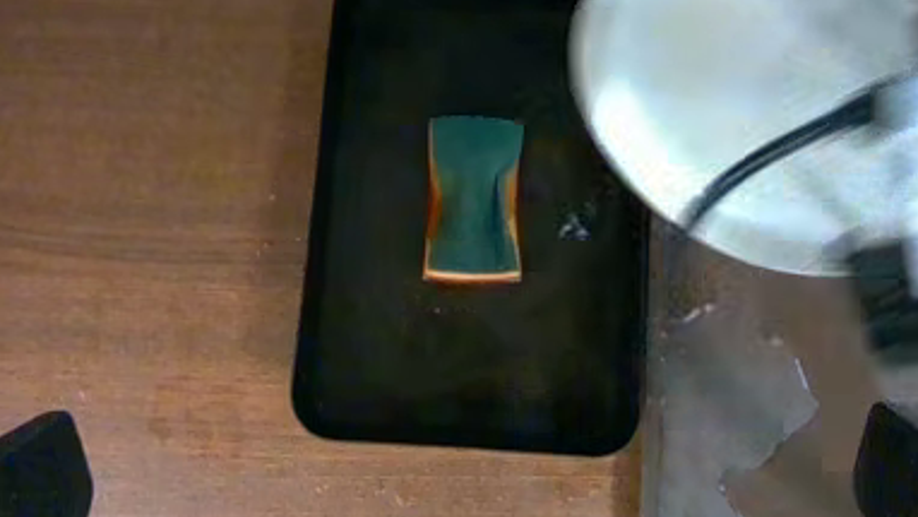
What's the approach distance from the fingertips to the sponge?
35.0 cm
